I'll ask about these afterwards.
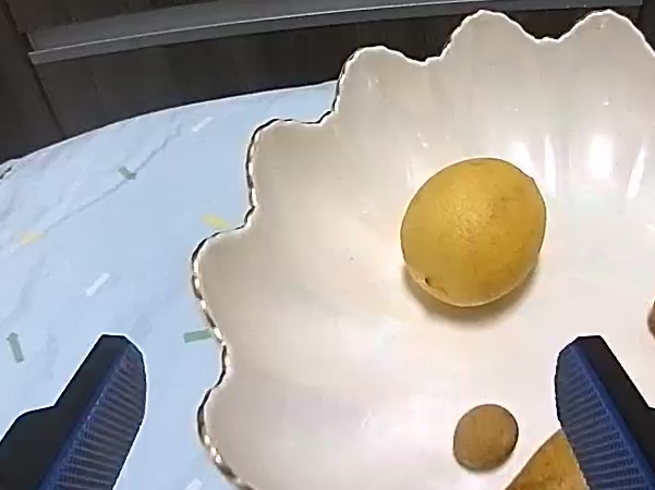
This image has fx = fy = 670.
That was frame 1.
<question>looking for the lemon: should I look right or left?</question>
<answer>right</answer>
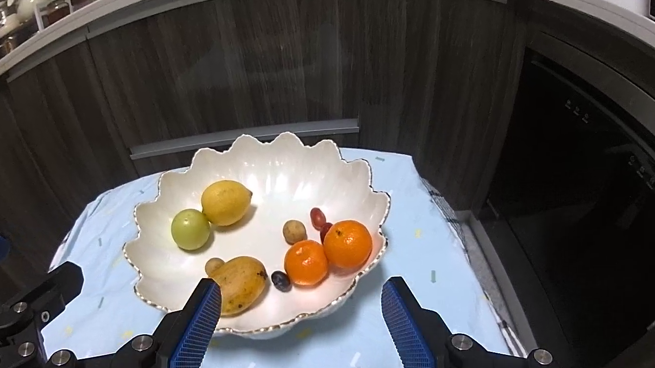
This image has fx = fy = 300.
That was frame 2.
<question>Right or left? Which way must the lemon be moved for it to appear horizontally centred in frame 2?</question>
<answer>right</answer>
